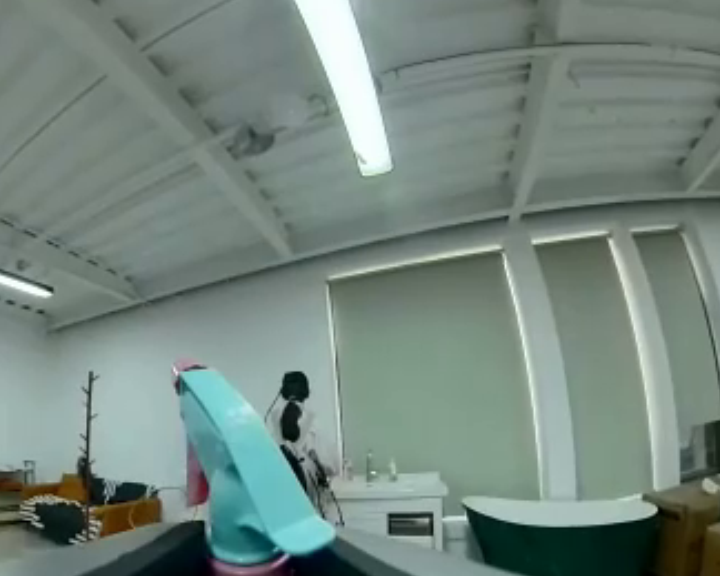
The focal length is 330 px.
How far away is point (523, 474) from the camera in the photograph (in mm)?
2346

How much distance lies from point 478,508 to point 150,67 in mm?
2959

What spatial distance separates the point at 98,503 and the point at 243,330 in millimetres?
2482

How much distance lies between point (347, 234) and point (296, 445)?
1.804 m

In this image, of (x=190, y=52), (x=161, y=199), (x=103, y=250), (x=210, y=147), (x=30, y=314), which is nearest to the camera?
(x=190, y=52)

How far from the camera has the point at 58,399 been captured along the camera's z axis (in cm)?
305.4

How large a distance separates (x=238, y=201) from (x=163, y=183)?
56.4 cm

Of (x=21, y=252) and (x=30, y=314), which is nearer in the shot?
(x=21, y=252)

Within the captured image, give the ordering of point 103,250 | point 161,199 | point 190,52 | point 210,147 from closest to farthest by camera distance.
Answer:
point 190,52
point 210,147
point 161,199
point 103,250

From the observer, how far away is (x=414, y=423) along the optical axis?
2592 mm

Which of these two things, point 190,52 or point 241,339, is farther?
point 241,339

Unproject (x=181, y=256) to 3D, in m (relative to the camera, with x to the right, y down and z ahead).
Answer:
(-1.671, -0.355, 2.951)

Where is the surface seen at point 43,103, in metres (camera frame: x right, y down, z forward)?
(-1.542, -1.109, 1.227)

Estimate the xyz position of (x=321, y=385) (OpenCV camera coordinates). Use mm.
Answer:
(-304, 811, 2750)

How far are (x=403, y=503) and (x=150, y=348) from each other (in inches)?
116.34

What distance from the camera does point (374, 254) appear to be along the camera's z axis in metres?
3.162

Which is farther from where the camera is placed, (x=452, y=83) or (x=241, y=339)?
(x=241, y=339)

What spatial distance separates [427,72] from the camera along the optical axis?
1816 mm

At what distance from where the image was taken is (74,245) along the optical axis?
232.2 centimetres

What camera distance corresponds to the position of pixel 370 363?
2.824 metres

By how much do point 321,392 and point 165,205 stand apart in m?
1.953

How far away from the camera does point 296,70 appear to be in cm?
164.3

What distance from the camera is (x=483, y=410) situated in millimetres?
2571
